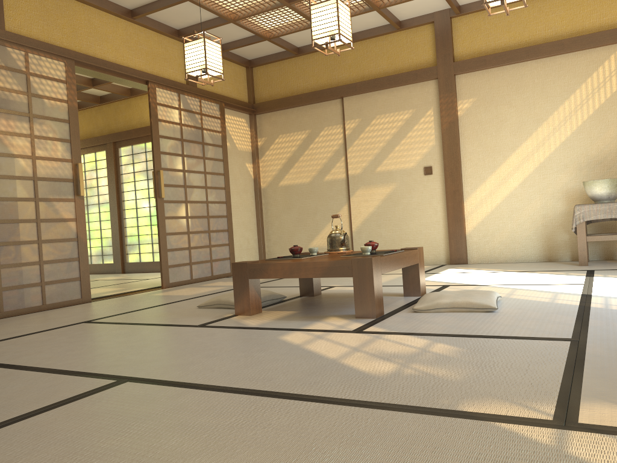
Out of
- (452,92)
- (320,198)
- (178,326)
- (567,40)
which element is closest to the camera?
(178,326)

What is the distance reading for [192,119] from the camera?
6.40 metres

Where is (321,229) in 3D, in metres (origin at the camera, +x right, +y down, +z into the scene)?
(0.18, -0.02, 7.26)

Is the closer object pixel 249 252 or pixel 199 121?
pixel 199 121

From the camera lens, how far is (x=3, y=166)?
434 centimetres

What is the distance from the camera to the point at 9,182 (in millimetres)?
4369

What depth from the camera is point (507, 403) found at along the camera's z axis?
154cm

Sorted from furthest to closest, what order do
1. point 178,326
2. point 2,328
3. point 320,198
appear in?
point 320,198 → point 2,328 → point 178,326

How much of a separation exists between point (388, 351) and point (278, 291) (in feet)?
8.45

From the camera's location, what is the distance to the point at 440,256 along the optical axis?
647 cm

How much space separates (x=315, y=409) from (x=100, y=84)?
7.64m

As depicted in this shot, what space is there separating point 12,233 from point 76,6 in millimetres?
2329

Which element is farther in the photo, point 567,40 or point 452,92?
point 452,92

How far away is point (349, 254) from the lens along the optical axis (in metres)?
3.80

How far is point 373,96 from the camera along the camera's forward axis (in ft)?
22.3

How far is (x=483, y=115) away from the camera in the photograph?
20.2 feet

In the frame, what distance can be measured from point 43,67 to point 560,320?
4.54m

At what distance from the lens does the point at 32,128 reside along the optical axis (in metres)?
4.57

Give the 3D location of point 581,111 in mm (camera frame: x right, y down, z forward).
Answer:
(2904, -1277, 5678)

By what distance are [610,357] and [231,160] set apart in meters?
5.86

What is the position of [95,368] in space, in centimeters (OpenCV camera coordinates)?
(-93, 59, 232)

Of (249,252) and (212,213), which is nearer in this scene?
(212,213)

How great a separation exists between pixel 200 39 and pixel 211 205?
2698mm
